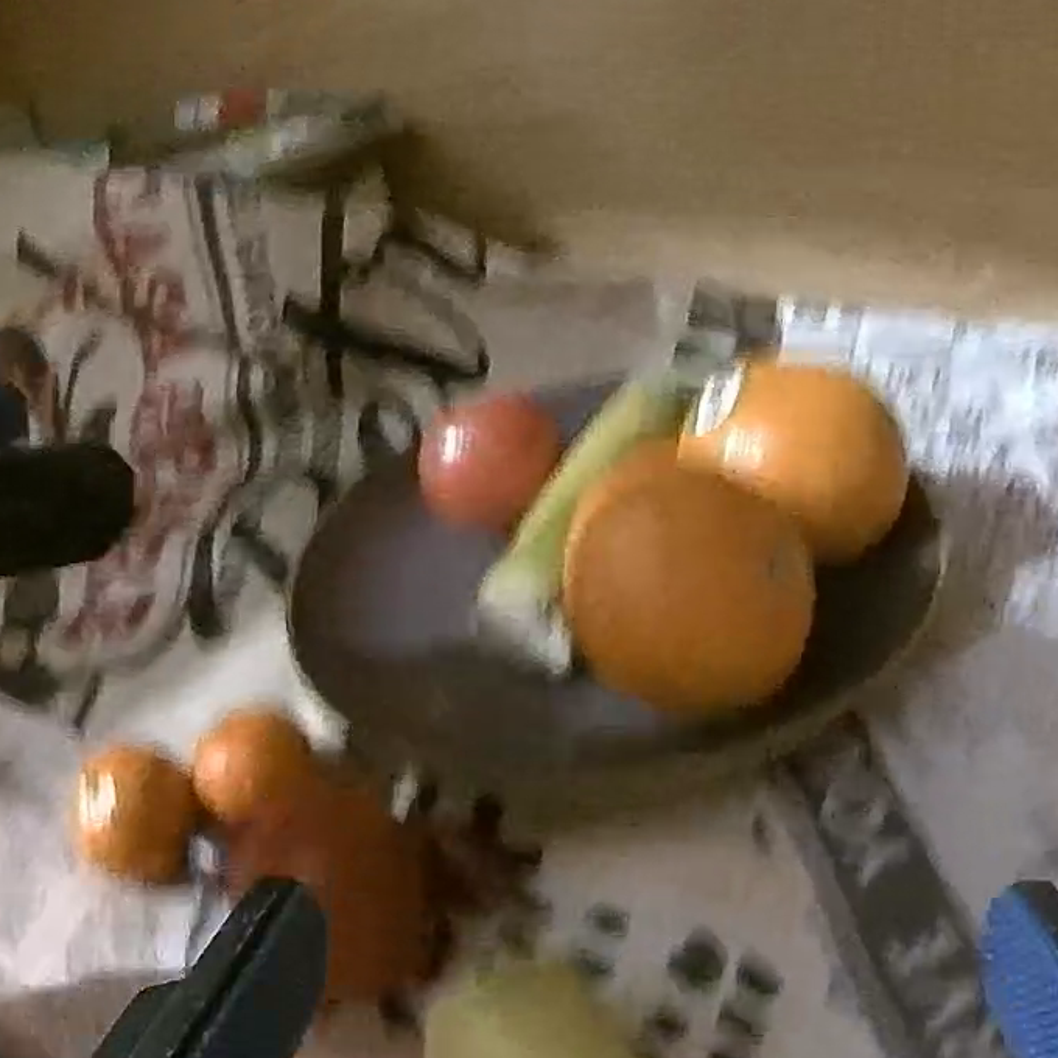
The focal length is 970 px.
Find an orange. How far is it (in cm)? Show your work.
Location: (690, 581)
Edges: (567, 560), (810, 626)
Size in pixels = √((810 − 567)² + (626 − 560)²) = 252 px
Physical size ≈ 5.6 cm
Depth = focal length × physical size / size in pixels = 970 × 5.6 / 252 = 21.6 cm
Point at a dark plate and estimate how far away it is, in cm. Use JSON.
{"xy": [386, 644], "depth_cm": 26.6}
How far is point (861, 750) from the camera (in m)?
0.233
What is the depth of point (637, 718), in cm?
23.5
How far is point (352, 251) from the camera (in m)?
0.323
